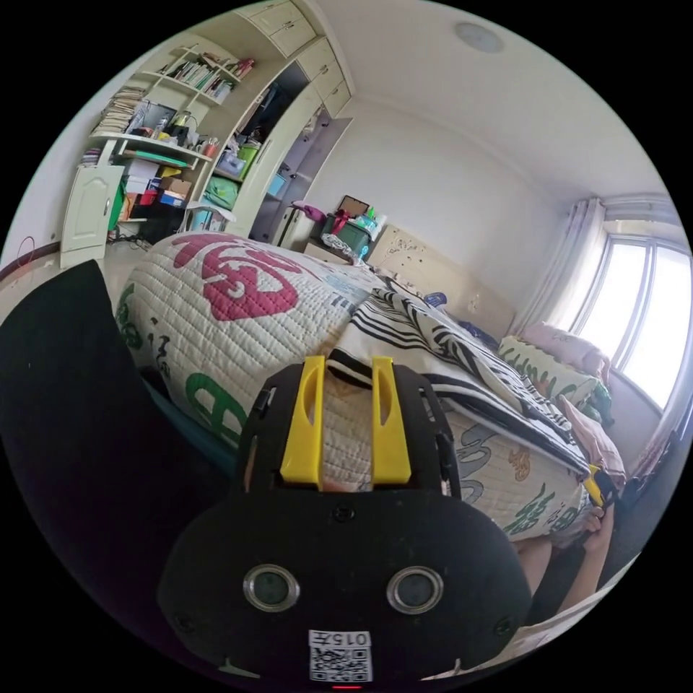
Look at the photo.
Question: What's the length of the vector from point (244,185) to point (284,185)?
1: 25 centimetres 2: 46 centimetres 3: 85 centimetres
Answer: 3

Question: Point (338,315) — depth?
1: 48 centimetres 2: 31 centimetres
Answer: 2

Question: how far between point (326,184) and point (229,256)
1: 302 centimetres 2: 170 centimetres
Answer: 1

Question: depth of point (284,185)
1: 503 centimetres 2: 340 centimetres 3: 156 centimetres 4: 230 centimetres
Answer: 4

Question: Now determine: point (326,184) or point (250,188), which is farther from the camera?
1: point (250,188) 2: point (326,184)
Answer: 2

